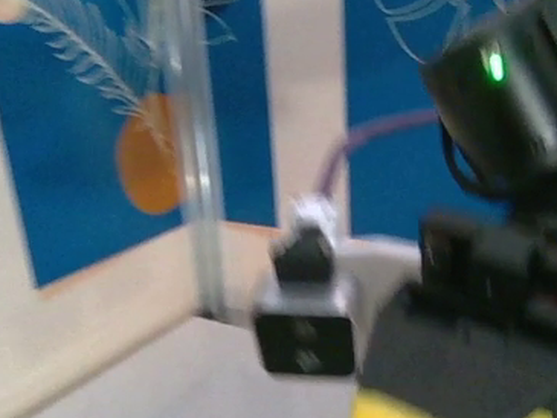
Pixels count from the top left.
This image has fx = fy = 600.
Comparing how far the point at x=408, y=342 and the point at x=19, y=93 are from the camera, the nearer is the point at x=408, y=342.
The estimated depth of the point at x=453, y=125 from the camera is 9in.
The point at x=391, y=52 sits 28in from the camera.
